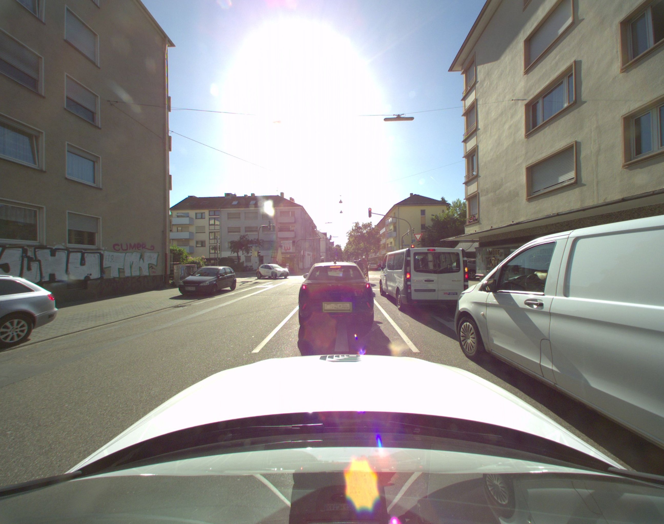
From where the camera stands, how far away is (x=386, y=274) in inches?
390

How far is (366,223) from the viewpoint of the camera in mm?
57834

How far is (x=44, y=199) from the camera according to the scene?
9192 mm

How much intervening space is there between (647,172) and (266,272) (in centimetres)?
2528

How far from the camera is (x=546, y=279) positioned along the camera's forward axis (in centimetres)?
257

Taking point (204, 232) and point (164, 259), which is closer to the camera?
point (164, 259)

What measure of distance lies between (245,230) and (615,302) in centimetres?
5124

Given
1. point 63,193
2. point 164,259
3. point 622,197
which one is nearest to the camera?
point 622,197

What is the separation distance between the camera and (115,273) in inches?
473

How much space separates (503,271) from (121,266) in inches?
621

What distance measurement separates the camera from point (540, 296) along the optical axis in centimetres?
260

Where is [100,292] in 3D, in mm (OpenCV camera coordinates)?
(-10732, 1430, 11265)

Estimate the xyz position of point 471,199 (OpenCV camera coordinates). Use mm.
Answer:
(8696, -3865, 16024)

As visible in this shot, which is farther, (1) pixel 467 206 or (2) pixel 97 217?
(1) pixel 467 206

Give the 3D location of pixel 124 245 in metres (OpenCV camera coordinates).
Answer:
(-10.73, -0.74, 12.56)

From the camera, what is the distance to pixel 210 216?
4881 cm

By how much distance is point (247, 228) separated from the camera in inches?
1916

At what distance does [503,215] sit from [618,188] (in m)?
5.21

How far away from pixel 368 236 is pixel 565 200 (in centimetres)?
4505

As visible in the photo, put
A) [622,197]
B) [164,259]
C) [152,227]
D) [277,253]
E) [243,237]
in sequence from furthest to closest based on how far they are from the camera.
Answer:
[277,253] → [243,237] → [164,259] → [152,227] → [622,197]

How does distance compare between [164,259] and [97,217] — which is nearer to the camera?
[97,217]

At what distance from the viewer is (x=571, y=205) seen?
882 cm

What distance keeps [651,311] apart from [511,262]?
5.34ft
